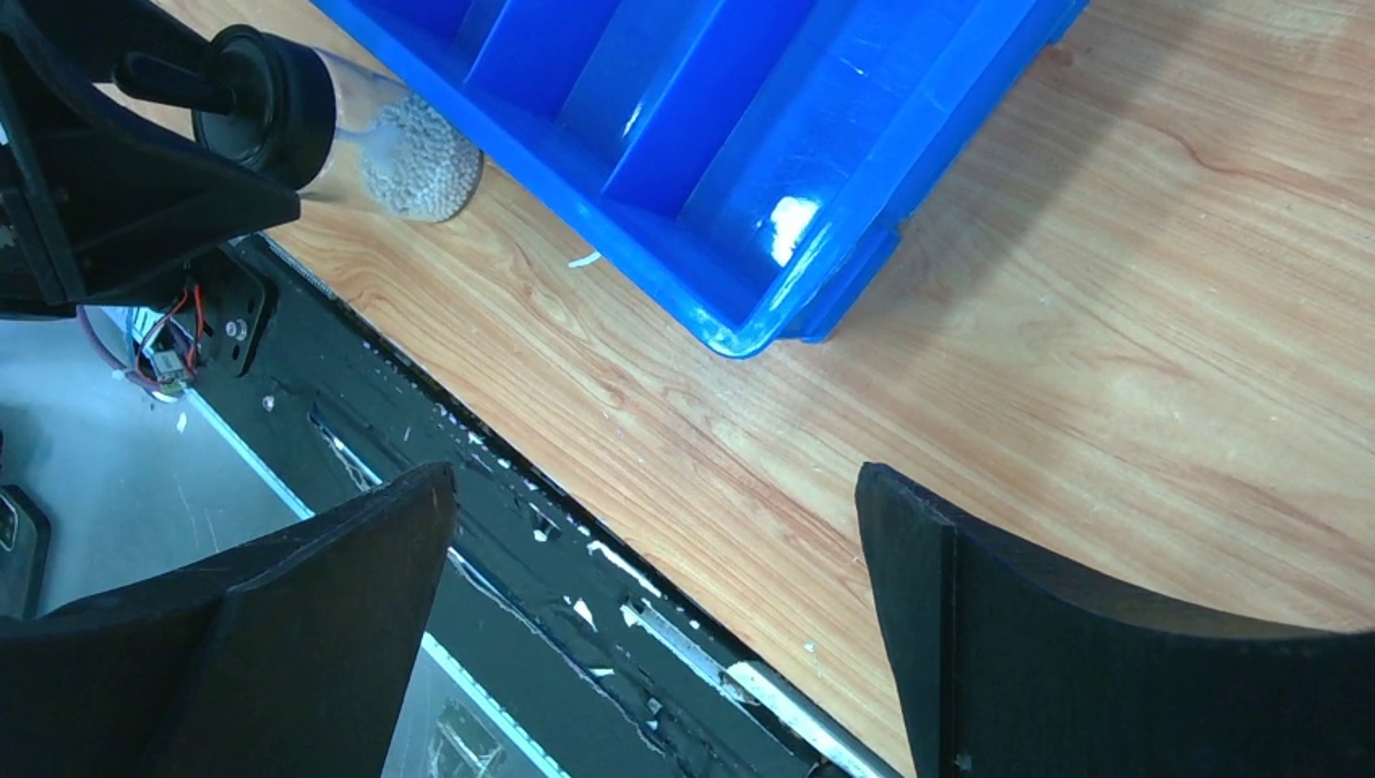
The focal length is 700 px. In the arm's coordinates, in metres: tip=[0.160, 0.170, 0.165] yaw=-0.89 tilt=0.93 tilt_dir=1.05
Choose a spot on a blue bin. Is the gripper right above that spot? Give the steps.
Blue bin: pixel (732, 130)
Going straight down, the gripper lands at: (831, 427)
Error right in the picture ~ -0.042 m
Error up in the picture ~ 0.125 m
Picture right, in the arm's axes = (cos(yaw), sin(yaw)) = (cos(-0.89), sin(-0.89)) = (0.629, -0.777)
Picture up, in the arm's axes = (-sin(yaw), cos(yaw)) = (0.777, 0.629)
Move = error right * picture right + error up * picture up = -0.042 * (0.629, -0.777) + 0.125 * (0.777, 0.629) = (0.071, 0.111) m
Goal = tip + move = (0.160, 0.170) + (0.071, 0.111) = (0.231, 0.281) m
Distance to move = sqrt(0.071**2 + 0.111**2) = 0.132 m
Lined up (within 0.02 m)? 0.132 >= 0.02, so no
